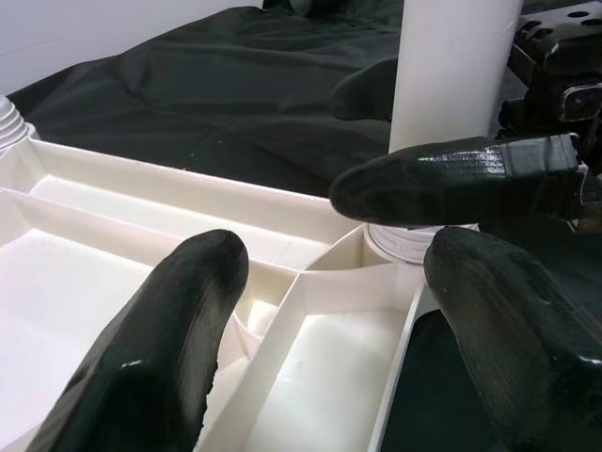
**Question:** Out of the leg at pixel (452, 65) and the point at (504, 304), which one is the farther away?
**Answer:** leg at pixel (452, 65)

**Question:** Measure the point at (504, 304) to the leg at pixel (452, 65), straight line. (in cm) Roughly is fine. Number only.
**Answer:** 9

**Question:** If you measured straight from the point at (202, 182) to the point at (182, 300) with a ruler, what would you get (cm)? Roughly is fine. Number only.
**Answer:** 18

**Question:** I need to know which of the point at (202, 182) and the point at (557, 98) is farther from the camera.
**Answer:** point at (202, 182)

